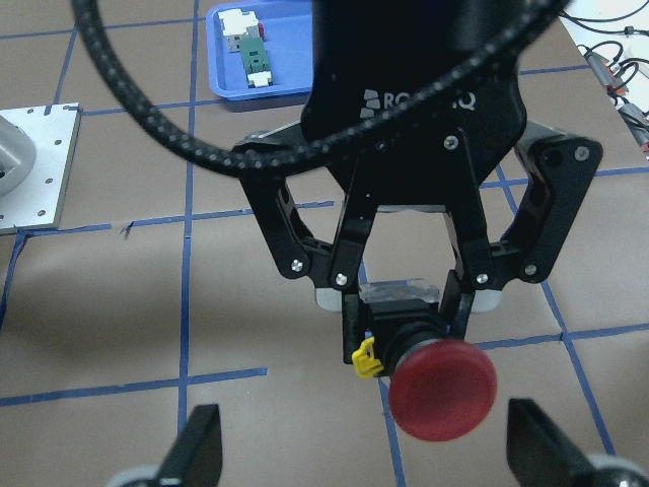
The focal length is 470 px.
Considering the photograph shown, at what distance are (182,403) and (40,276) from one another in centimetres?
28.0

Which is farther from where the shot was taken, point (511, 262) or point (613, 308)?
point (613, 308)

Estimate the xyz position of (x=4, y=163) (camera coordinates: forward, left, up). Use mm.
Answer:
(695, 477, 118)

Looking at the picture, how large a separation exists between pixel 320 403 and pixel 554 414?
0.270m

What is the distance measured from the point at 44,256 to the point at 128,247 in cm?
11.8

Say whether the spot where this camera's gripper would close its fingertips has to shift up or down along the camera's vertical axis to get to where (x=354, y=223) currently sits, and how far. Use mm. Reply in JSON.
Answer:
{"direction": "up", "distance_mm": 66}

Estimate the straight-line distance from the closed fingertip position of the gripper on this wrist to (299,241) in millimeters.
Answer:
77

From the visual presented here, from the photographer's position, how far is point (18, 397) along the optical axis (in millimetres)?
563

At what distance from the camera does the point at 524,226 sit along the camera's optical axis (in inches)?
7.87

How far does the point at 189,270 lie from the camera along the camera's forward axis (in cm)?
64.9

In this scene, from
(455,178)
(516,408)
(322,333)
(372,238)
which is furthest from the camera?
(372,238)

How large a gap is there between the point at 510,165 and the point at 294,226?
0.616 meters

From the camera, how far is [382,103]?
16.4 cm

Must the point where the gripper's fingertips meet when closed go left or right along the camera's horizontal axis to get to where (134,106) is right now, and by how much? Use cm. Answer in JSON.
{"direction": "left", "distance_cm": 5.9}

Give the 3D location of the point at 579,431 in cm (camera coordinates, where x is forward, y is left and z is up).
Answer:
(53.4, -28.7, -21.4)

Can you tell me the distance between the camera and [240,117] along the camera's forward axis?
796 mm

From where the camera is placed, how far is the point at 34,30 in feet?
3.065

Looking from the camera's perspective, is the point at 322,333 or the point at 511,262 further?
the point at 322,333

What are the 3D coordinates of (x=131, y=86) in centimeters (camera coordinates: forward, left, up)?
(11.5, 4.8, 3.8)

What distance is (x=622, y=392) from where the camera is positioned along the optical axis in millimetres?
555

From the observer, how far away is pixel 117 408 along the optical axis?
55.4 centimetres

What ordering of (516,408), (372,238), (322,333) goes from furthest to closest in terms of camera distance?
(372,238), (322,333), (516,408)

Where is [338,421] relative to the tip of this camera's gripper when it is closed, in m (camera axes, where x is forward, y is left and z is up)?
(0.383, -0.002, -0.147)

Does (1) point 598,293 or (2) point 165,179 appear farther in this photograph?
(2) point 165,179

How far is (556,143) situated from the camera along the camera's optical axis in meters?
0.174

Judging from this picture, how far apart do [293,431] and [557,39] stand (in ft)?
2.770

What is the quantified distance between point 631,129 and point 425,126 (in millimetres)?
806
